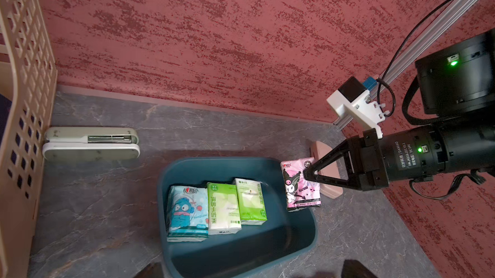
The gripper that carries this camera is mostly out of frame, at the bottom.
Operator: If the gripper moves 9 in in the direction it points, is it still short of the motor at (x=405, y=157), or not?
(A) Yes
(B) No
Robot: (B) No
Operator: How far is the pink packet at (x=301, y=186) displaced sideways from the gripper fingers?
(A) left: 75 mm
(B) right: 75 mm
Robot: (B) right: 75 mm
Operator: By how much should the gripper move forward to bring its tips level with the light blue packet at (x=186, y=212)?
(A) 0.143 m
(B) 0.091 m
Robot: (A) 0.143 m
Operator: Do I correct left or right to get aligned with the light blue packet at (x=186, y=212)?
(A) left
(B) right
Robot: (A) left
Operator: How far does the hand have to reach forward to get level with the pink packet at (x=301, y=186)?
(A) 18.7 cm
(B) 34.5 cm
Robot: (A) 18.7 cm
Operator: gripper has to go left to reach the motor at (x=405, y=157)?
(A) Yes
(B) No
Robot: (B) No
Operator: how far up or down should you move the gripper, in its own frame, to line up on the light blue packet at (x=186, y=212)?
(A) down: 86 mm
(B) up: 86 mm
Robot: (A) down: 86 mm
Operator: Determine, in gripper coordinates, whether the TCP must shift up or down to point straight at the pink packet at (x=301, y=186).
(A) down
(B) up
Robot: (A) down
